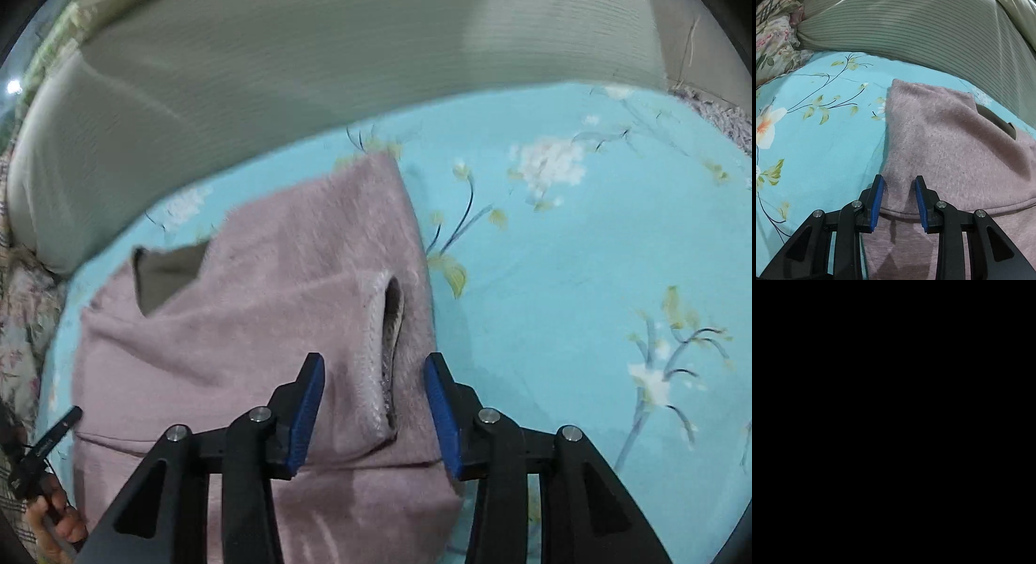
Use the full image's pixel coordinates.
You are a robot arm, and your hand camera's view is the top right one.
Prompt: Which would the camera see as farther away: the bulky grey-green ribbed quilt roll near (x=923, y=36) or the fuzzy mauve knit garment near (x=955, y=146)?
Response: the bulky grey-green ribbed quilt roll

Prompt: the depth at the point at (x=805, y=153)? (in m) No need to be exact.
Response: roughly 0.12 meters

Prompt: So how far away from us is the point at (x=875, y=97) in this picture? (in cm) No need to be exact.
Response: roughly 18 centimeters

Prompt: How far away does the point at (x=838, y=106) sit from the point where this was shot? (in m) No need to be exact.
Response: roughly 0.16 meters

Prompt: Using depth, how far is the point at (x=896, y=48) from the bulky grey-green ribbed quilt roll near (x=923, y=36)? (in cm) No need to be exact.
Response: roughly 7 centimeters

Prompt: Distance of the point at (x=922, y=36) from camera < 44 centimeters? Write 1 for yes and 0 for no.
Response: 1

